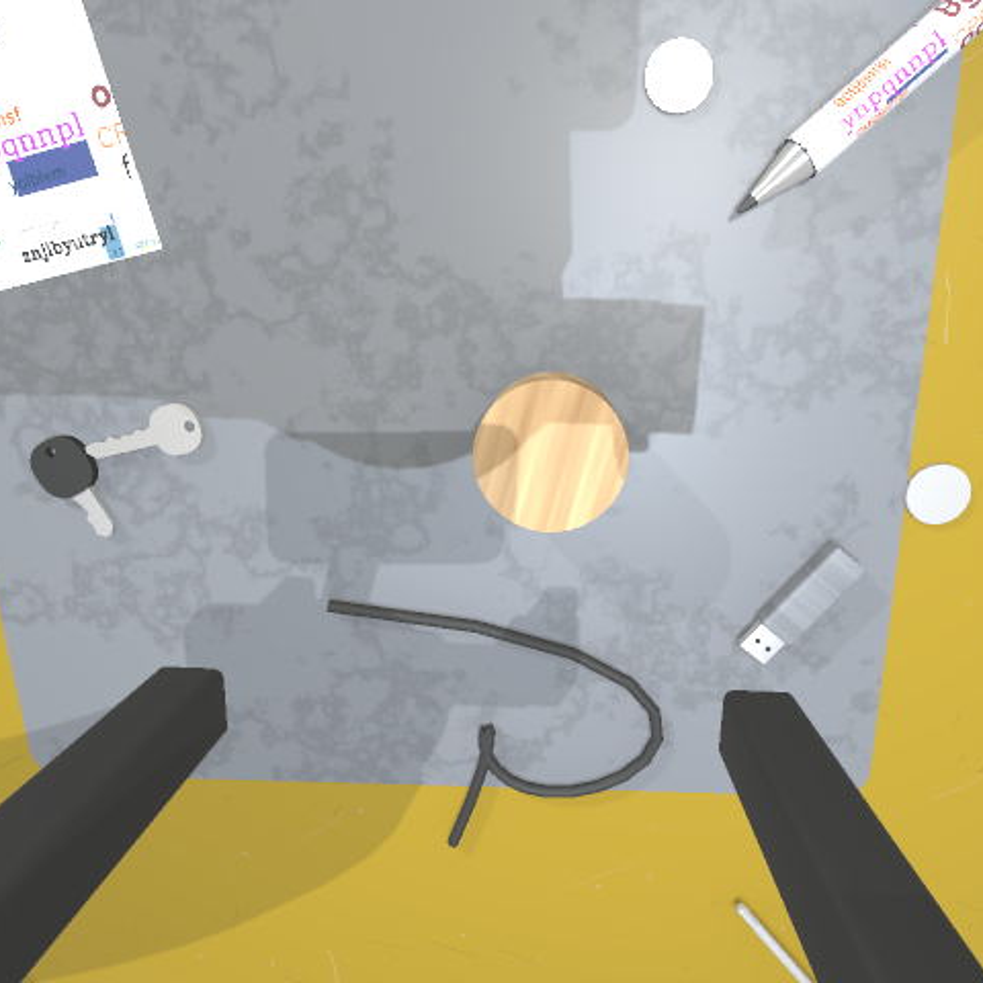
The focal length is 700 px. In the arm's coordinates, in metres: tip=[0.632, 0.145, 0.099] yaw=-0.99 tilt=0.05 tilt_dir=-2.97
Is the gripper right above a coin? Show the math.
Coin: at (678, 76)
Going straight down, the gripper lands at: (516, 503)
Error right in the image ≈ 0.046 m
Error up in the image ≈ 0.134 m
Image right, in the arm's axes = (cos(yaw), sin(yaw)) = (cos(-0.99), sin(-0.99)) = (0.549, -0.836)
Image up, in the arm's axes = (-sin(yaw), cos(yaw)) = (0.836, 0.549)
Move = error right × image right + error up × image up = 0.046 × (0.549, -0.836) + 0.134 × (0.836, 0.549) = (0.137, 0.035) m
New position = tip + move = (0.632, 0.145) + (0.137, 0.035) = (0.769, 0.180) m
Length of the move = √(0.137² + 0.035²) = 0.141 m
Lined up (within 0.02 m)? 0.141 ≥ 0.02, so no
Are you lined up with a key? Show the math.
Key: at (158, 433)
Going straight down, the gripper lands at: (516, 503)
Error right in the image ≈ -0.134 m
Error up in the image ≈ 0.015 m
Image right, in the arm's axes = (cos(yaw), sin(yaw)) = (cos(-0.99), sin(-0.99)) = (0.549, -0.836)
Image up, in the arm's axes = (-sin(yaw), cos(yaw)) = (0.836, 0.549)
Move = error right × image right + error up × image up = -0.134 × (0.549, -0.836) + 0.015 × (0.836, 0.549) = (-0.061, 0.120) m
New position = tip + move = (0.632, 0.145) + (-0.061, 0.120) = (0.571, 0.265) m
Length of the move = √((-0.061)² + 0.120²) = 0.135 m
Lined up (within 0.02 m)? 0.135 ≥ 0.02, so no
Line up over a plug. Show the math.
Plug: at (801, 601)
Going straight down, the gripper lands at: (516, 503)
Error right in the image ≈ 0.102 m
Error up in the image ≈ -0.037 m
Image right, in the arm's axes = (cos(yaw), sin(yaw)) = (cos(-0.99), sin(-0.99)) = (0.549, -0.836)
Image up, in the arm's axes = (-sin(yaw), cos(yaw)) = (0.836, 0.549)
Move = error right × image right + error up × image up = 0.102 × (0.549, -0.836) + (-0.037) × (0.836, 0.549) = (0.025, -0.106) m
New position = tip + move = (0.632, 0.145) + (0.025, -0.106) = (0.657, 0.039) m
Length of the move = √(0.025² + (-0.106)²) = 0.109 m
Lined up before the move (within 0.02 m)? 0.109 ≥ 0.02, so no
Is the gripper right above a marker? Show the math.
Marker: at (875, 93)
Going straight down, the gripper lands at: (516, 503)
Error right in the image ≈ 0.102 m
Error up in the image ≈ 0.127 m
Image right, in the arm's axes = (cos(yaw), sin(yaw)) = (cos(-0.99), sin(-0.99)) = (0.549, -0.836)
Image up, in the arm's axes = (-sin(yaw), cos(yaw)) = (0.836, 0.549)
Move = error right × image right + error up × image up = 0.102 × (0.549, -0.836) + 0.127 × (0.836, 0.549) = (0.162, -0.016) m
New position = tip + move = (0.632, 0.145) + (0.162, -0.016) = (0.794, 0.129) m
Length of the move = √(0.162² + (-0.016)²) = 0.163 m
Lined up (within 0.02 m)? 0.163 ≥ 0.02, so no
